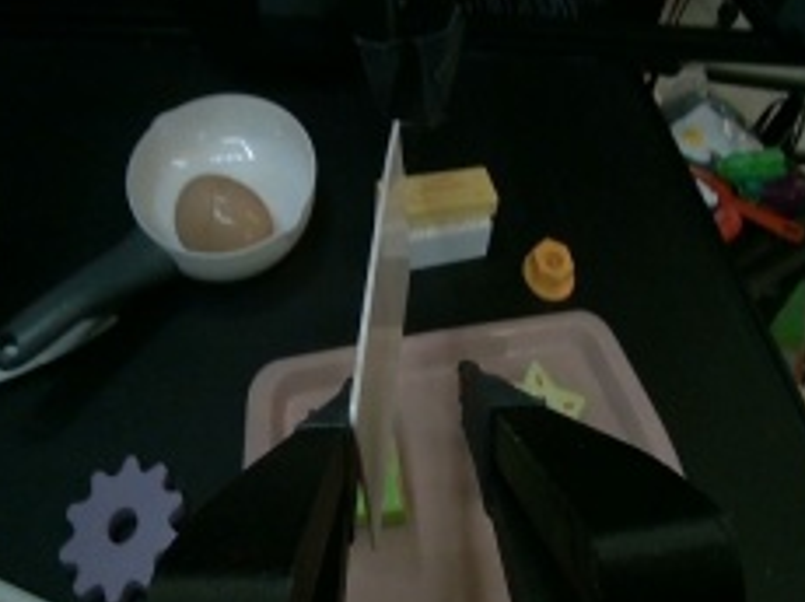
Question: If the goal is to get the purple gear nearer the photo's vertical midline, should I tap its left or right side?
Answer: left

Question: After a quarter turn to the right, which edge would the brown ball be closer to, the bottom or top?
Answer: top

